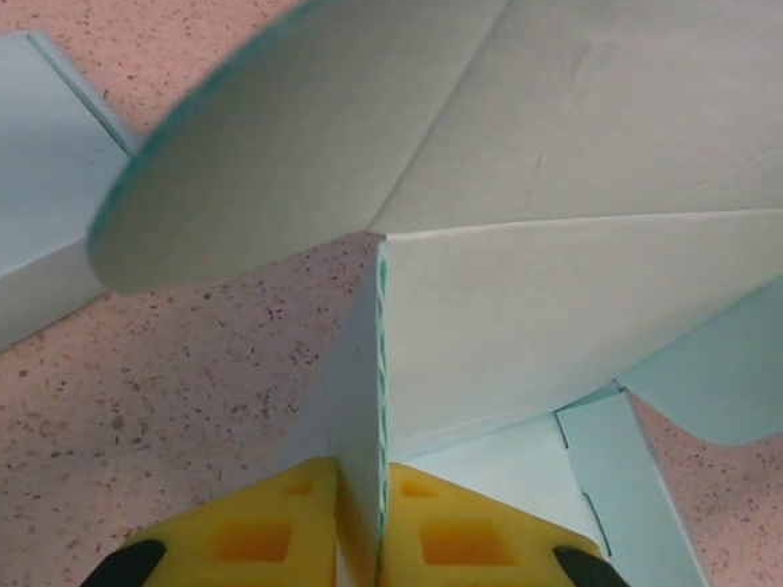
The paper box at column 24, row 148 sits 17.6 cm from the gripper's fingertips.
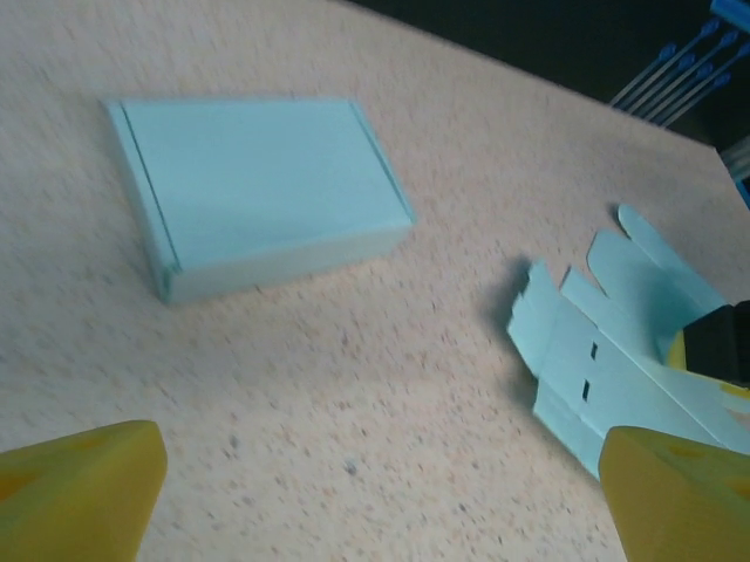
The box at column 253, row 192 sits 18.6 cm from the gripper's fingertips.
